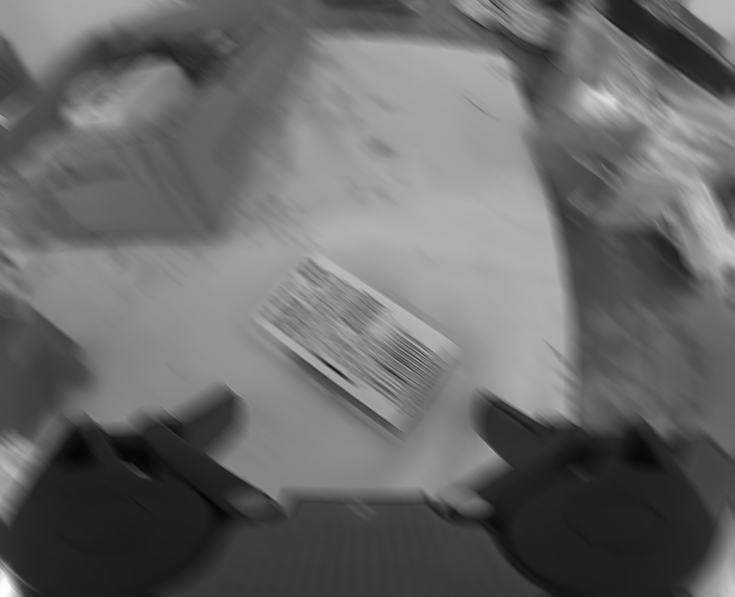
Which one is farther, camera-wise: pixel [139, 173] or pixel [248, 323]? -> pixel [248, 323]
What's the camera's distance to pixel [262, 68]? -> 187 millimeters
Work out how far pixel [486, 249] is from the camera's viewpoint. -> 189 millimeters
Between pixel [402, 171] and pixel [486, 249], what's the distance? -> 70 millimeters
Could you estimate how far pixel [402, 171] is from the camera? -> 213 millimeters
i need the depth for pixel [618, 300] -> 180 millimeters
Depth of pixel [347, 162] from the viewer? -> 216 millimeters
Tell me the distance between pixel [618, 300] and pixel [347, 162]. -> 184 millimeters
